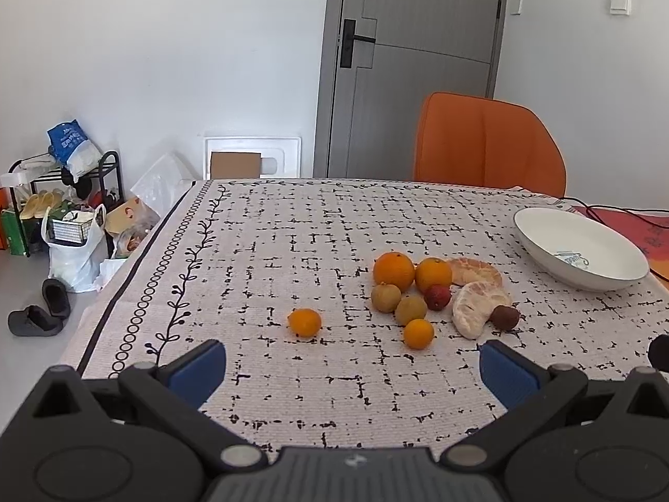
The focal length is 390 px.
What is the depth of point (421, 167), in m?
0.861
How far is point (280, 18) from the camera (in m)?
1.507
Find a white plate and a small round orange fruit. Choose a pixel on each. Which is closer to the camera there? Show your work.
White plate: pixel (587, 254), depth ≈ 49.0 cm
Small round orange fruit: pixel (391, 268), depth ≈ 36.7 cm
Depths: 36.7 < 49.0
Answer: small round orange fruit
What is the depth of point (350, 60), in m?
1.647
